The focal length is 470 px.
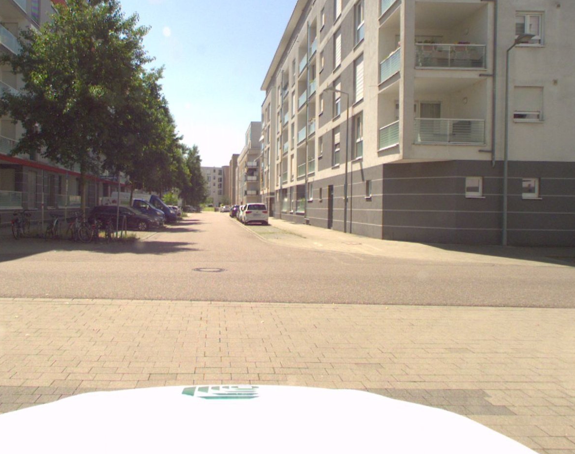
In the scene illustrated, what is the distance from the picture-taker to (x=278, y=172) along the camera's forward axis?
52.6 meters

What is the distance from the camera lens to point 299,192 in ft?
133

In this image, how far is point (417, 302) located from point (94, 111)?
48.5 ft

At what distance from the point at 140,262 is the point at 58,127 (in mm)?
10238

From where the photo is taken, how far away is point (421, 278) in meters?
10.2

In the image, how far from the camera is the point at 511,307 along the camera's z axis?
779 cm

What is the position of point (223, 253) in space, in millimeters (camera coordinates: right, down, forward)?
(-2045, 789, 14442)

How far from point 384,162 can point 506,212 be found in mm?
4743

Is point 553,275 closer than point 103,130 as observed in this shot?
Yes

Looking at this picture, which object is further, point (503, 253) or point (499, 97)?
point (499, 97)

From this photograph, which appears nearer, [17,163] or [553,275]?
[553,275]

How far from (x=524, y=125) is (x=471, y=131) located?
1747 mm

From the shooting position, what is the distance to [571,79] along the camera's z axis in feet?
63.2

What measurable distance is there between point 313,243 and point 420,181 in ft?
16.3

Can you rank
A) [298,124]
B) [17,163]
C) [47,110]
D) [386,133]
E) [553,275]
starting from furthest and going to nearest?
[298,124], [17,163], [386,133], [47,110], [553,275]

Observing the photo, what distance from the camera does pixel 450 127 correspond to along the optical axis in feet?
70.6

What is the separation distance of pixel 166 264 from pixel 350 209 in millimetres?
15396

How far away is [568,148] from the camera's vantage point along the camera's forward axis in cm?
1939

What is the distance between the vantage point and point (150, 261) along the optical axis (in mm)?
11562

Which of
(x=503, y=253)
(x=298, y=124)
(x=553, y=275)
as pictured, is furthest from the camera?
(x=298, y=124)

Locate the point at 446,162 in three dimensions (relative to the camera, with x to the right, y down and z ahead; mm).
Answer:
(5800, -2451, 18956)

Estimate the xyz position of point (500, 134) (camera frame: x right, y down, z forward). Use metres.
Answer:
(7.68, -3.45, 18.98)

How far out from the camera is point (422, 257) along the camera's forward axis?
15.0 metres
